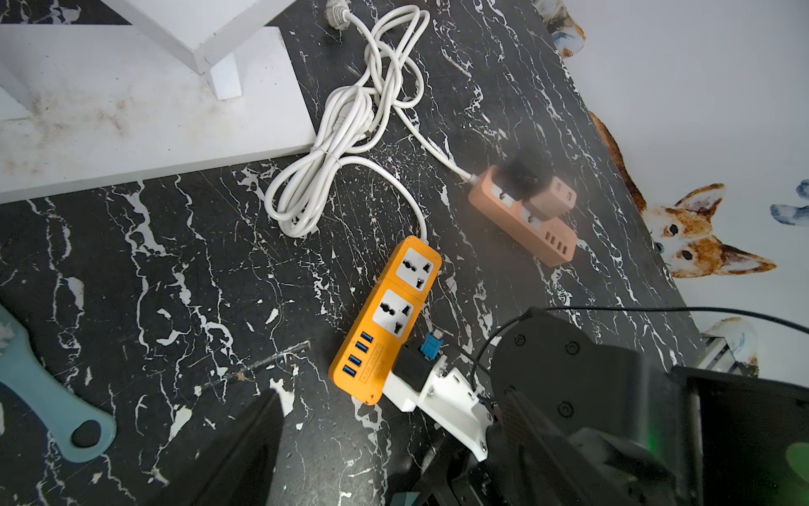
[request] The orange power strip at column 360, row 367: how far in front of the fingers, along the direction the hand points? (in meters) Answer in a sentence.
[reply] Along the gripper's pointing direction, the orange power strip at column 360, row 367 lies ahead of the fingertips by 0.119 meters.
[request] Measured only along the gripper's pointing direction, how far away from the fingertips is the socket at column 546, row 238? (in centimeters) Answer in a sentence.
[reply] The fingertips would come level with the socket at column 546, row 238 after a forward move of 27.6 centimeters.
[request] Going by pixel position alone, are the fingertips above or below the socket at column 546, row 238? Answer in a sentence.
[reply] In the image, the fingertips are below the socket at column 546, row 238.
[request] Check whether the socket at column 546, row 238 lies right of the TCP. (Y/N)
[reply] Y
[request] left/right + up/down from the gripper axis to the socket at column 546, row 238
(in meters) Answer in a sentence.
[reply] To line the gripper up with the socket at column 546, row 238 in its own frame, it should move 0.198 meters right and 0.068 meters down.
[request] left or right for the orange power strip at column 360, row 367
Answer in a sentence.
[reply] To line up with the orange power strip at column 360, row 367, the gripper must shift left.
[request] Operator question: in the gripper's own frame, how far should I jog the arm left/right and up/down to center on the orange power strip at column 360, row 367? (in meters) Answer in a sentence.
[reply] Aligning the claw with the orange power strip at column 360, row 367 in the end effector's frame takes 0.032 meters left and 0.115 meters down.
